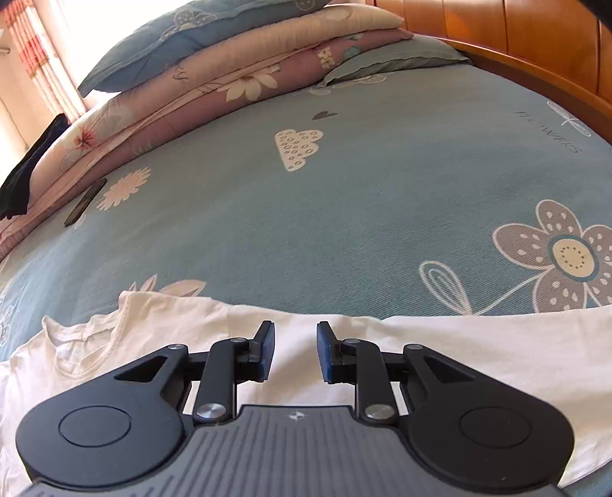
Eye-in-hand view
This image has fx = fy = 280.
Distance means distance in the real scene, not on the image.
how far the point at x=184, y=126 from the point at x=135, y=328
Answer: 57.7 cm
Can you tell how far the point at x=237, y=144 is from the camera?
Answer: 45.3 cm
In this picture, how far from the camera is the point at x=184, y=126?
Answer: 62.6 cm
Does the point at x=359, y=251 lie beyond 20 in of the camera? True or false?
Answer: false
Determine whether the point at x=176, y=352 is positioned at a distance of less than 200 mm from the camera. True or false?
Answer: true
